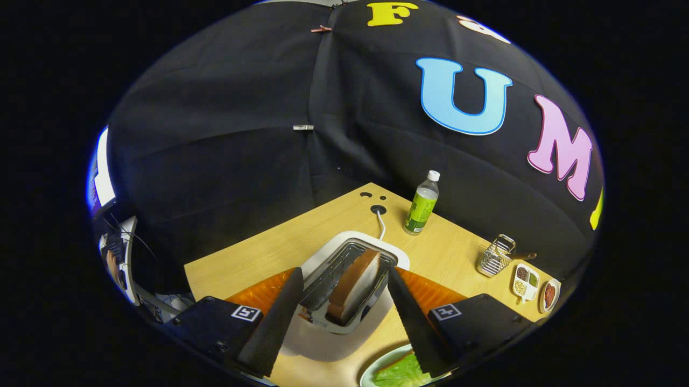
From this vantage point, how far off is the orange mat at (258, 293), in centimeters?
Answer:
Looks like 9 centimeters.
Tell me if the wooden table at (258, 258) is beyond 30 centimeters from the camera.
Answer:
yes
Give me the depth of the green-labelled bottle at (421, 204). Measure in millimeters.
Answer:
The depth is 439 millimeters.
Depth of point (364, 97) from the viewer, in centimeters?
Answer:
Maybe 61 centimeters.
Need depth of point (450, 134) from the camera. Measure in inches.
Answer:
Roughly 19 inches from the viewpoint.
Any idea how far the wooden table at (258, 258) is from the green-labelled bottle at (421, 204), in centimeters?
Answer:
It comes to 45 centimeters.
